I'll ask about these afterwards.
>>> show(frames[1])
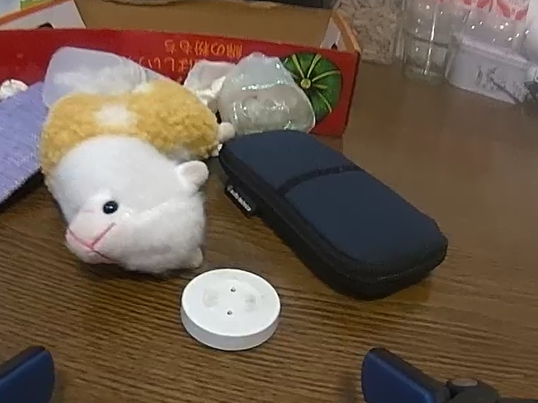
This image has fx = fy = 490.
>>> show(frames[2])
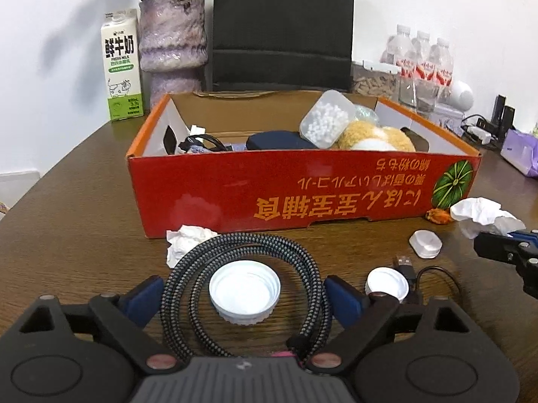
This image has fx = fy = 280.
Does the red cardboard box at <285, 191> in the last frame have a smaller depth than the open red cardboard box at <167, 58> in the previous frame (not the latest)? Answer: yes
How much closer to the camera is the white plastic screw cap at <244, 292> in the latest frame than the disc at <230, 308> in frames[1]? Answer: 4.6 cm
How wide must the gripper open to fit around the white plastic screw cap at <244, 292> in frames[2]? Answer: about 4.0 cm
